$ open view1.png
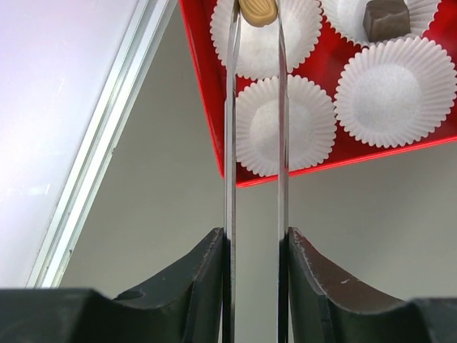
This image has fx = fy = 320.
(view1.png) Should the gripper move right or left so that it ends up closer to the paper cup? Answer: Right.
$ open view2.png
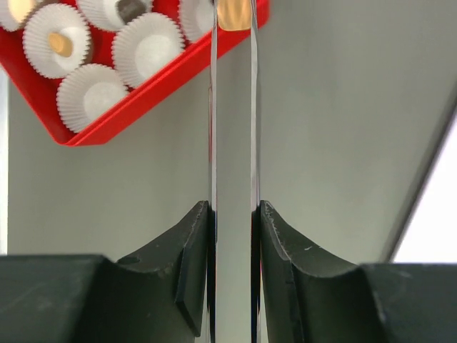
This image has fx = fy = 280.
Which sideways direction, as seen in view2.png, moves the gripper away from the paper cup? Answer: Right.
